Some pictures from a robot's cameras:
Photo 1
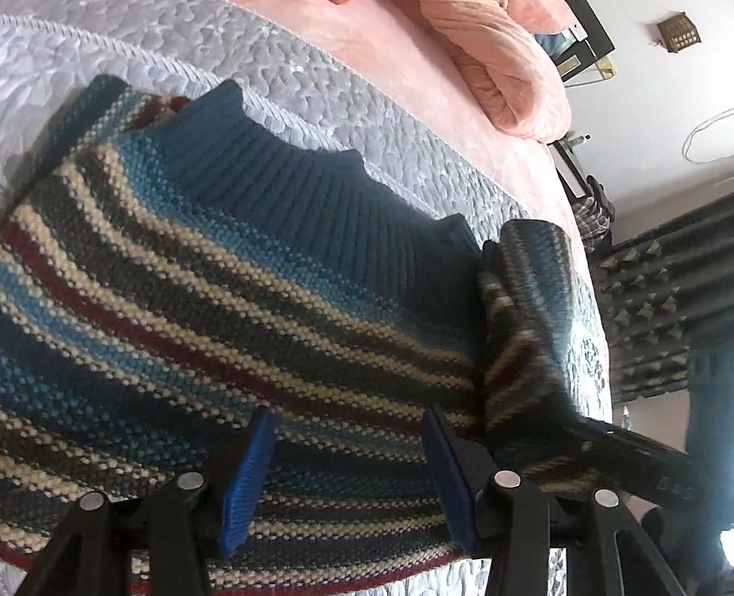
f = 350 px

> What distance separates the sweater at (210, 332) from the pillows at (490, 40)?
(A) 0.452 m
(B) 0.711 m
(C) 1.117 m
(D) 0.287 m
B
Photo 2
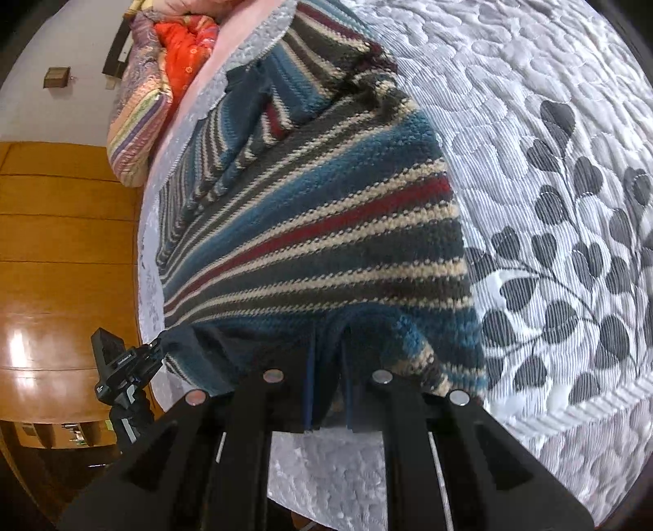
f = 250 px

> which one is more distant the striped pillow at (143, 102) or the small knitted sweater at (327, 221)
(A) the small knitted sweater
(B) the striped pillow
B
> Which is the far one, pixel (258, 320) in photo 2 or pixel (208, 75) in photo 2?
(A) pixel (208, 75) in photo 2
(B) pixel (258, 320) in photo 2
A
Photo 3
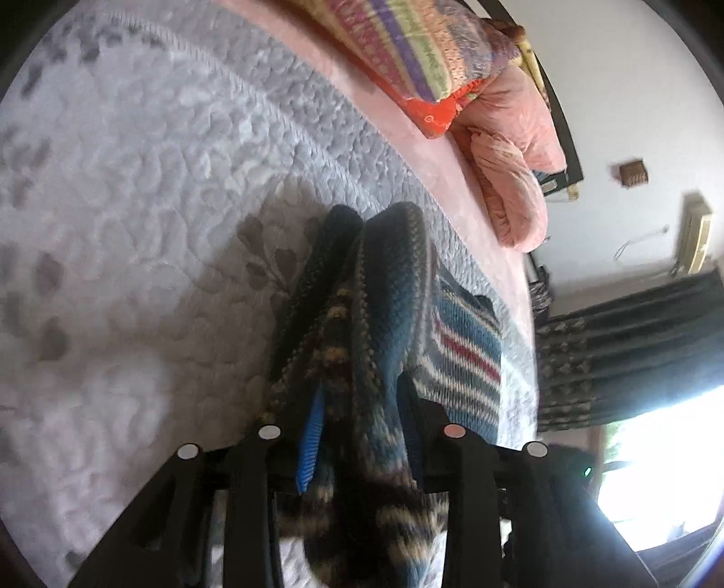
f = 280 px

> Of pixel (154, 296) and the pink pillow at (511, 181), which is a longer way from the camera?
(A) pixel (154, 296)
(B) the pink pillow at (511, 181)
B
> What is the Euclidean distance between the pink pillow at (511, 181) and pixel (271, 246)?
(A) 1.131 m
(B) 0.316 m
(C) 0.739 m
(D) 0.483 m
C
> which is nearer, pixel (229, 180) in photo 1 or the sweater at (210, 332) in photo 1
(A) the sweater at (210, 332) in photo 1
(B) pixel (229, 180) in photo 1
A
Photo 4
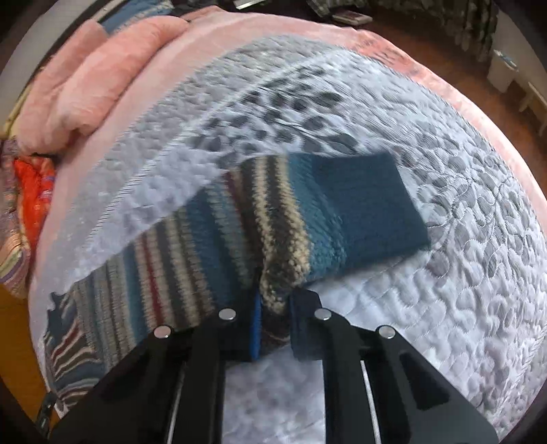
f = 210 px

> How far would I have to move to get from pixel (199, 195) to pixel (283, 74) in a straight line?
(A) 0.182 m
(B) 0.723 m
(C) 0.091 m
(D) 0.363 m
A
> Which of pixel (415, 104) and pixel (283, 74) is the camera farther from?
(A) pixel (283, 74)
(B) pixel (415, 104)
A
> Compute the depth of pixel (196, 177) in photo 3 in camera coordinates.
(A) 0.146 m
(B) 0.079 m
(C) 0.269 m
A
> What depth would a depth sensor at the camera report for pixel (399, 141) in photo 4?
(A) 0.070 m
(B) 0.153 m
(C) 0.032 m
B
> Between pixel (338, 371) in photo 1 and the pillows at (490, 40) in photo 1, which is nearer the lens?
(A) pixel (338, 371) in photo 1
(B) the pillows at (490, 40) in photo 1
A
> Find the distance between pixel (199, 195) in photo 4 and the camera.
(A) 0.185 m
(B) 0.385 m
A
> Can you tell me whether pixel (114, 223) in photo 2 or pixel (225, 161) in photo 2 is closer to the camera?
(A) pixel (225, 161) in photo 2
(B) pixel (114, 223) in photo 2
A
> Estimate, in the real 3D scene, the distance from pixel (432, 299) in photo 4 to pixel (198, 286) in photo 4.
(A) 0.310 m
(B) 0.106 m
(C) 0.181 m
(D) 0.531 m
C
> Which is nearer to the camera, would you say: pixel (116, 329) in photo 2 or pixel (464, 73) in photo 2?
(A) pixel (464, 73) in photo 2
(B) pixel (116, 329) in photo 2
A
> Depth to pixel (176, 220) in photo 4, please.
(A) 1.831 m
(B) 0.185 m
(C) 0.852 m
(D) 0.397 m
B
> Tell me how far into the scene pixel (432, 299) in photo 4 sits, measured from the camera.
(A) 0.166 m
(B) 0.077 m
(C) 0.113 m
C
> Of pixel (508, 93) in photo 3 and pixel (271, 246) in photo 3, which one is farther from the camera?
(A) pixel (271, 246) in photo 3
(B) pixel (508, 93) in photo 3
B
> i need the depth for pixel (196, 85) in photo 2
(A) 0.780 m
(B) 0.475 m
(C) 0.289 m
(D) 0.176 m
B
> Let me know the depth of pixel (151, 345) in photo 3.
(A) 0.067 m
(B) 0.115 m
B
